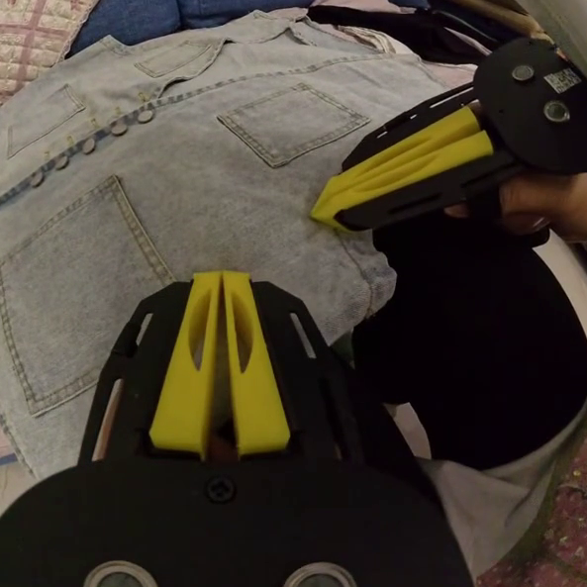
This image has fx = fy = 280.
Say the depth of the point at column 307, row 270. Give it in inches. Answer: About 10.3 inches
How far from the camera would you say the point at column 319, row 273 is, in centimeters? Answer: About 25.9 centimeters
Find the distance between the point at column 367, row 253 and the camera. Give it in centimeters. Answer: About 26.6 centimeters
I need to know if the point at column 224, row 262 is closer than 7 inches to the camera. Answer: No
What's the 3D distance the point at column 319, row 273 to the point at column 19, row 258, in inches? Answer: About 14.9 inches
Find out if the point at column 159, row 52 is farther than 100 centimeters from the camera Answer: No
